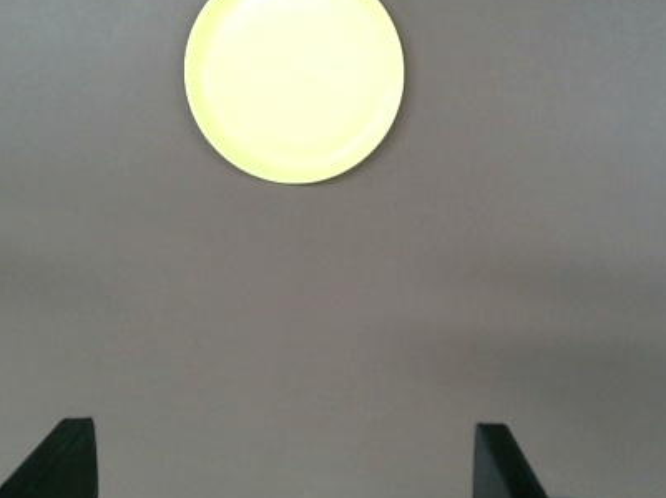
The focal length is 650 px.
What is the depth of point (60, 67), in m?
0.56
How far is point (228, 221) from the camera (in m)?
0.58
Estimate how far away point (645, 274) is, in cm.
57.9
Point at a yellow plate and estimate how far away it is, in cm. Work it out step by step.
Pixel: (294, 57)
Edges: (185, 72), (402, 72)
Apparent size = 402 - 185 = 217 px
True size ≈ 18.6 cm
Distance = focal length × true size / apparent size = 650 × 18.6 / 217 = 55.7 cm
